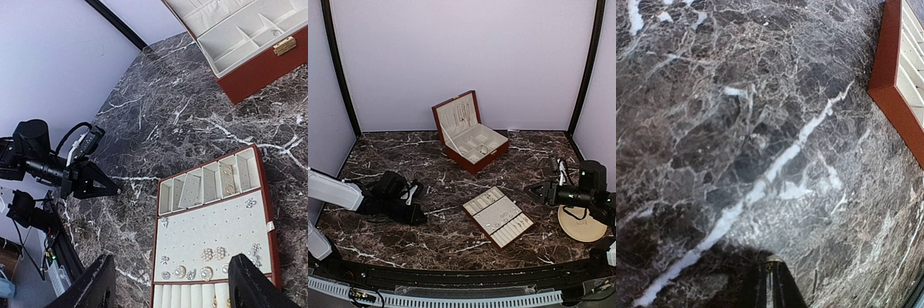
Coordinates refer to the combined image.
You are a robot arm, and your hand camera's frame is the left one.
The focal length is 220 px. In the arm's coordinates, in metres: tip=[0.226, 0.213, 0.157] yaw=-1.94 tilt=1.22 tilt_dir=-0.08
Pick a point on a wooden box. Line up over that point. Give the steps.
Wooden box: pixel (273, 55)
Going straight down, the gripper lands at: (263, 278)
Offset right in the image ≈ 0.105 m
Offset up in the image ≈ 0.264 m
Image right, in the arm's axes = (cos(yaw), sin(yaw)) = (cos(-1.94), sin(-1.94)) = (-0.361, -0.933)
Image up, in the arm's axes = (-sin(yaw), cos(yaw)) = (0.933, -0.361)
Move = offset right * image right + offset up * image up = 0.105 * (-0.361, -0.933) + 0.264 * (0.933, -0.361) = (0.208, -0.193) m
Goal = tip + move = (0.226, 0.213) + (0.208, -0.193) = (0.434, 0.020) m
Length of the move = sqrt(0.208^2 + (-0.193)^2) = 0.284 m
Already lined up (within 0.02 m)? 0.284 >= 0.02, so no
